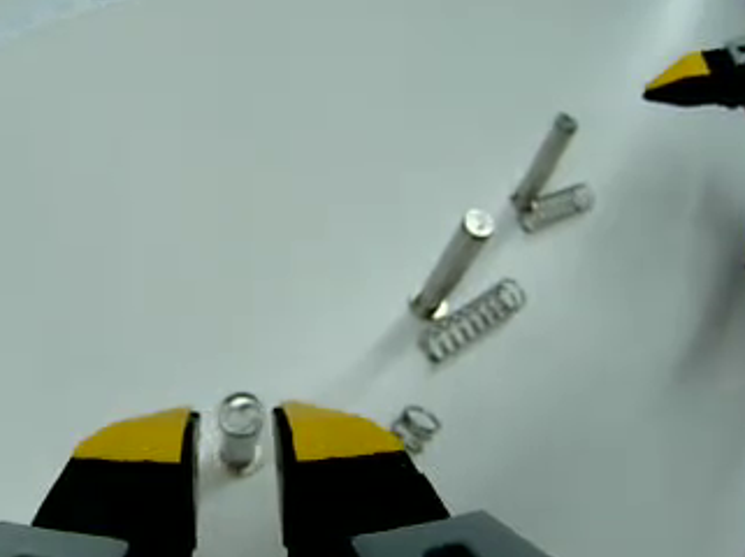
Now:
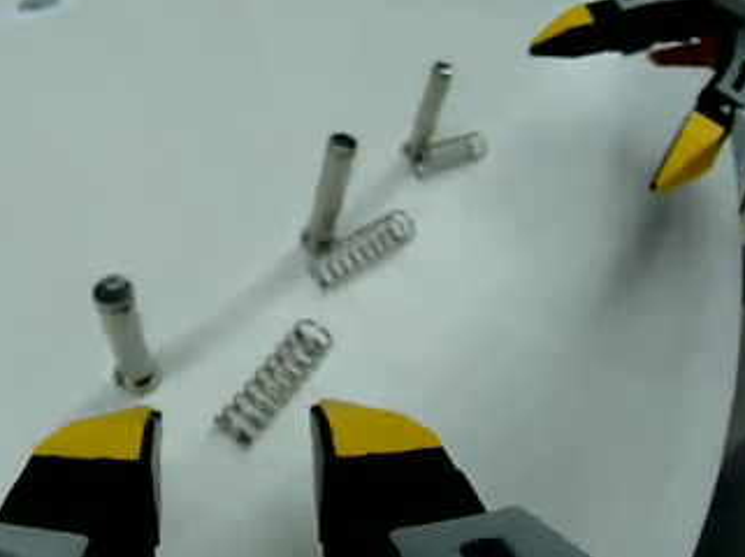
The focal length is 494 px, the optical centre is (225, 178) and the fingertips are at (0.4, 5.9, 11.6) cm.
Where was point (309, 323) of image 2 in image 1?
[417, 410]
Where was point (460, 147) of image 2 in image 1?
[569, 199]
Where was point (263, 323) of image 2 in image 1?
[370, 403]
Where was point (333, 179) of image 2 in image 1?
[458, 258]
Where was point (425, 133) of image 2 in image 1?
[537, 183]
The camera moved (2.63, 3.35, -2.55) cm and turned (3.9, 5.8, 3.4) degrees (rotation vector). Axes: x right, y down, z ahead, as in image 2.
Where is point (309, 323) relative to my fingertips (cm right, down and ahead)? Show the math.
In image 1: (417, 410)
Lens distortion: too large to triangulate
Estimated depth ≈ 17.6 cm
Right of the camera ≈ 3.1 cm
Down from the camera ≈ 5.4 cm
Offset = (right, down, depth) - fingertips = (3.1, 5.4, 17.6) - (0.4, 5.9, 11.6) = (2.7, -0.5, 6.0) cm
Would the fingertips close on that exact spot? no
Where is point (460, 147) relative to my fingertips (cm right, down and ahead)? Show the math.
In image 1: (569, 199)
Lens distortion: noticeable, but triangulation still works here
Corrected for the turn = (569, 199) rotated by (-3.9, -5.8, -3.4) degrees = (502, 213)
Parallax in y = 213 - 147 = 66 px
Pixels from centre = 213 - 178 = 35 px
Depth = (focal length · move down - pixels from centre · move ahead) / parallax = (494 · 3.35 - 35 · (-2.55)) / 66 = (1654.9 - (-89.25)) / 66 = 1744.15 / 66 = 26.4 cm
Right of the camera ≈ 13.7 cm
Down from the camera ≈ -1.8 cm
Offset = (right, down, depth) - fingertips = (13.7, -1.8, 26.4) - (0.4, 5.9, 11.6) = (13.3, -7.7, 14.8) cm
Would the fingertips close on that exact spot? no
